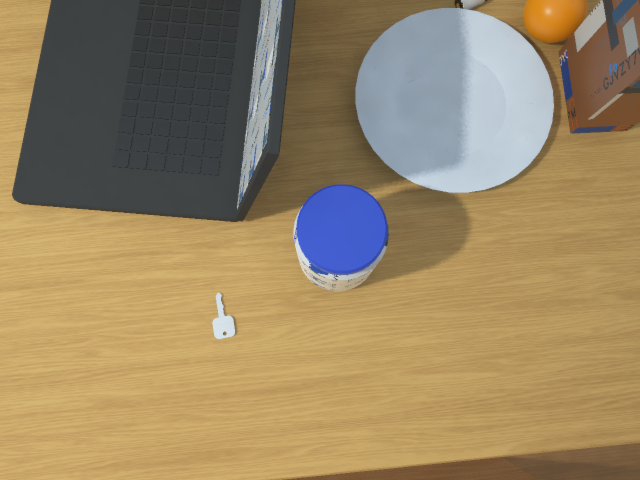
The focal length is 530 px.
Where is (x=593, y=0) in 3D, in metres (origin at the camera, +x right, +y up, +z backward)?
(0.311, 0.273, -0.603)

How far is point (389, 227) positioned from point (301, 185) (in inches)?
4.05

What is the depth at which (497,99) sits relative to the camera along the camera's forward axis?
57.5 centimetres

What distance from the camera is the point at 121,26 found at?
583 mm

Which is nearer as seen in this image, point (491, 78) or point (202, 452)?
point (202, 452)

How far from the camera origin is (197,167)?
551mm

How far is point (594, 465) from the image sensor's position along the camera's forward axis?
1.331 meters

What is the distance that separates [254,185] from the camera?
0.411m

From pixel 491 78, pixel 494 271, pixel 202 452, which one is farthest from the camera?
pixel 491 78

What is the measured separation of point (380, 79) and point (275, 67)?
0.246 meters

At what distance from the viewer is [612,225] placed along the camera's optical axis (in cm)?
55.3

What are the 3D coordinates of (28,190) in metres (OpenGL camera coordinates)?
(-0.301, 0.051, -0.547)

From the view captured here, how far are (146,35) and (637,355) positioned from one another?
2.009ft

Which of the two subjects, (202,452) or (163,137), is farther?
(163,137)

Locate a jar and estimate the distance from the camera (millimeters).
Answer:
[340,236], 423 millimeters

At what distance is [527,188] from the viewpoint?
0.561 m

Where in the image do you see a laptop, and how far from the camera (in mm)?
(157, 106), 565 mm

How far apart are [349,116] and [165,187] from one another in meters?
0.210

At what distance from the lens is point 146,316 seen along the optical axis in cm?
53.5
